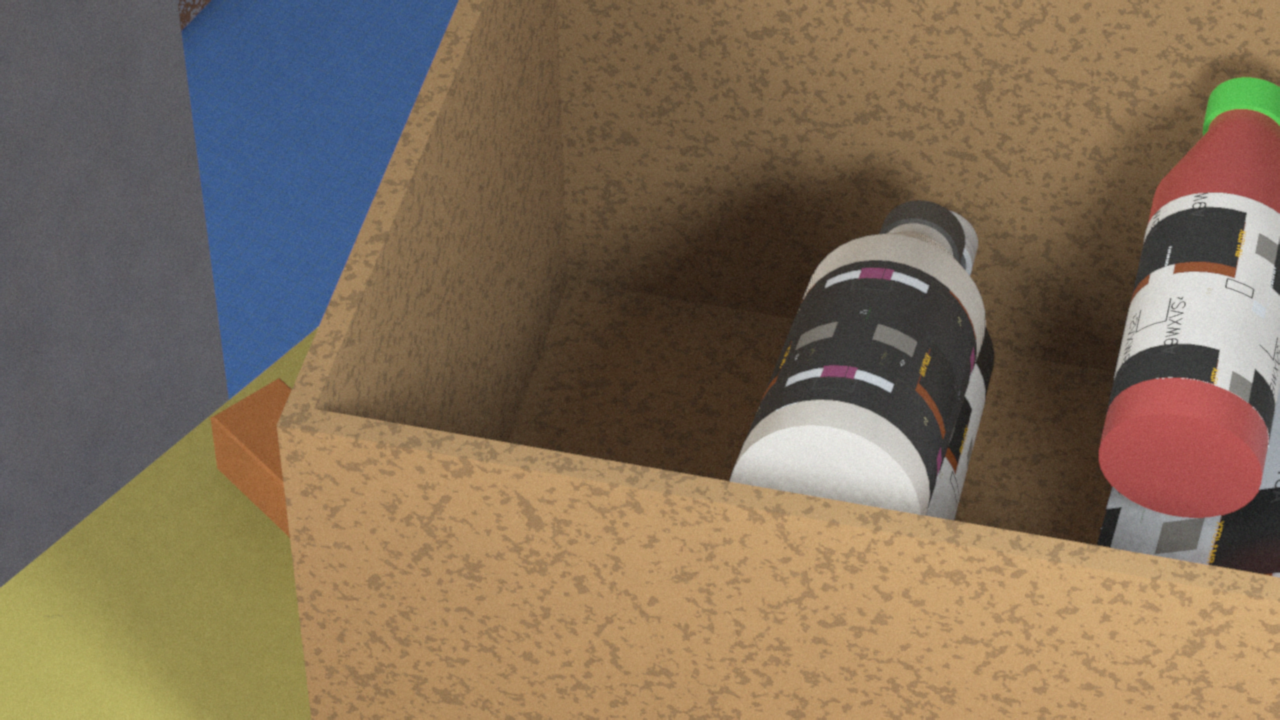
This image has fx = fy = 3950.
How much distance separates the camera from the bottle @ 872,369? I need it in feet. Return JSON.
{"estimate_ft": 4}
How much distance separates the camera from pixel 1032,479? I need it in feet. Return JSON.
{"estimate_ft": 5}
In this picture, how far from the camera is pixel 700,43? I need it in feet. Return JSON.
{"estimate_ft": 5}
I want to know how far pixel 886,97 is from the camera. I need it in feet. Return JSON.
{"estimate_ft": 5}
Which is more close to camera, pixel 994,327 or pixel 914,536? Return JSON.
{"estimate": "pixel 914,536"}
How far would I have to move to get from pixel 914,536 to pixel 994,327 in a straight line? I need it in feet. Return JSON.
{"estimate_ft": 1}
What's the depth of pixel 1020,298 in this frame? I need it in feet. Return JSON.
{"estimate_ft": 5}
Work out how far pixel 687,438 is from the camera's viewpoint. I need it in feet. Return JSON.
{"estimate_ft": 5}
